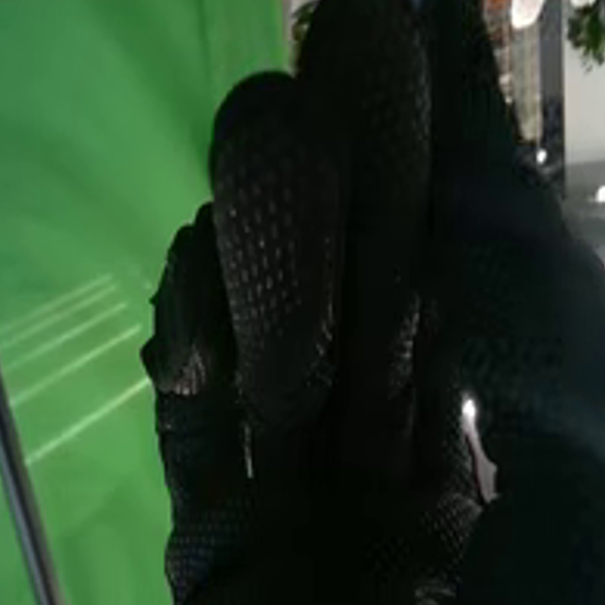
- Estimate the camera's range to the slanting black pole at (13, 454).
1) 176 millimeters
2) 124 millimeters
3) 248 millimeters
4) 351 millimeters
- 4) 351 millimeters
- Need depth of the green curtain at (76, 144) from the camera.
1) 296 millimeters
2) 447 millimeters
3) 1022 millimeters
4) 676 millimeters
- 3) 1022 millimeters
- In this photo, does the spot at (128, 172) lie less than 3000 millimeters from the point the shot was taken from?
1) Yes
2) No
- 1) Yes
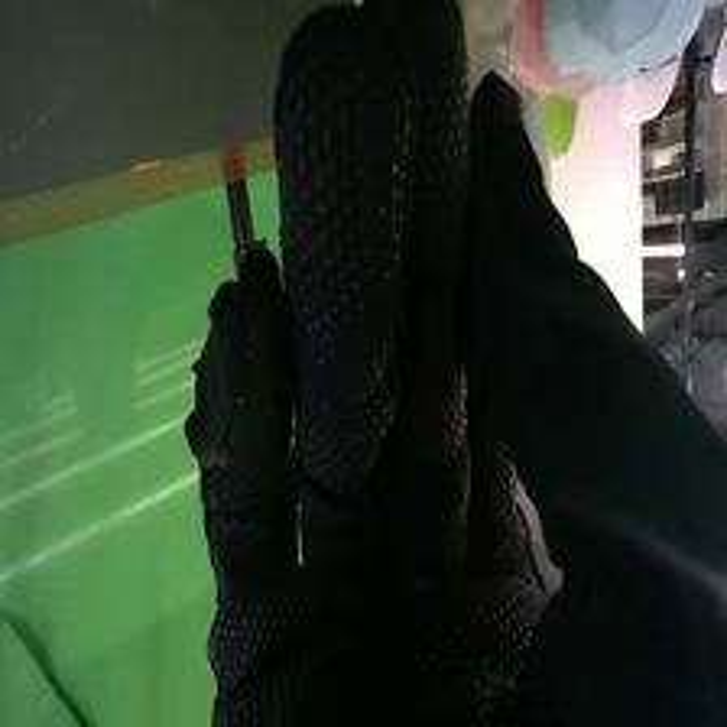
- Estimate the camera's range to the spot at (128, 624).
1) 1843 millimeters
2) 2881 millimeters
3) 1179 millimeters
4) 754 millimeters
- 3) 1179 millimeters
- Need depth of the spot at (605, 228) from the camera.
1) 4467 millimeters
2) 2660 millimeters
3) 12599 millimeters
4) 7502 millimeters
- 2) 2660 millimeters
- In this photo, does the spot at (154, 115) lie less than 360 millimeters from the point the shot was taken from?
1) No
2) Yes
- 2) Yes
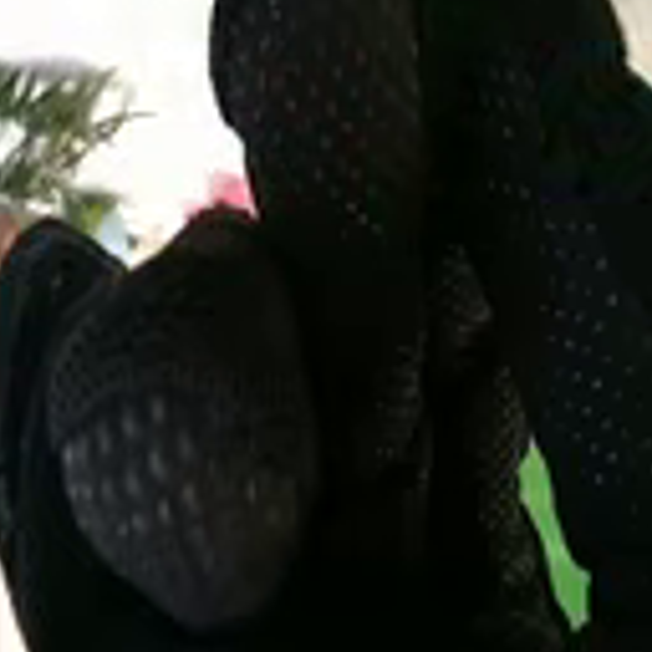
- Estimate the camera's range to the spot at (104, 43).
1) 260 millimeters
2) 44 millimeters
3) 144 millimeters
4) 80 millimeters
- 3) 144 millimeters
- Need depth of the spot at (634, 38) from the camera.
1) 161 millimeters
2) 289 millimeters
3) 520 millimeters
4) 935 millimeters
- 1) 161 millimeters
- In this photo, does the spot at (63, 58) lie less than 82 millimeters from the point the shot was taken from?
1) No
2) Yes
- 1) No
